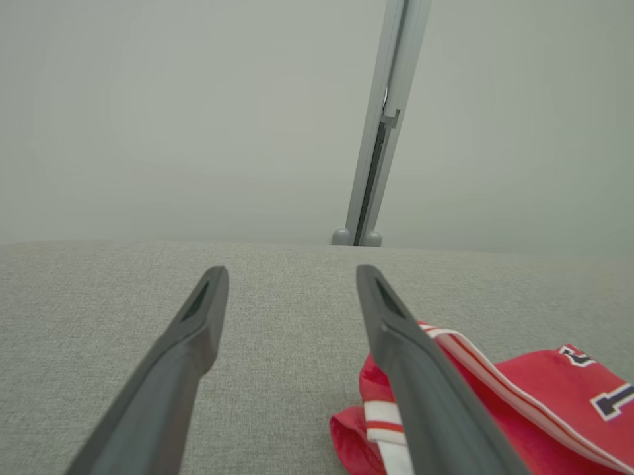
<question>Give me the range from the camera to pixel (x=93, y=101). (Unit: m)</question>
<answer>Approx. 0.57 metres</answer>
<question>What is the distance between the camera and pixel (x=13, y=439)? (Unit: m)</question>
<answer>Approx. 0.16 metres</answer>
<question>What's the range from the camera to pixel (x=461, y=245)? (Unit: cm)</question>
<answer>Approx. 81 centimetres</answer>
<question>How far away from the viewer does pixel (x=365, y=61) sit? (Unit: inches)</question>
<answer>Approx. 24 inches</answer>
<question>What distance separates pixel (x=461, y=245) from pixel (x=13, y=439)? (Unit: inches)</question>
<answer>Approx. 33 inches</answer>
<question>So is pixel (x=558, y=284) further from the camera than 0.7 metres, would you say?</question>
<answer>No</answer>
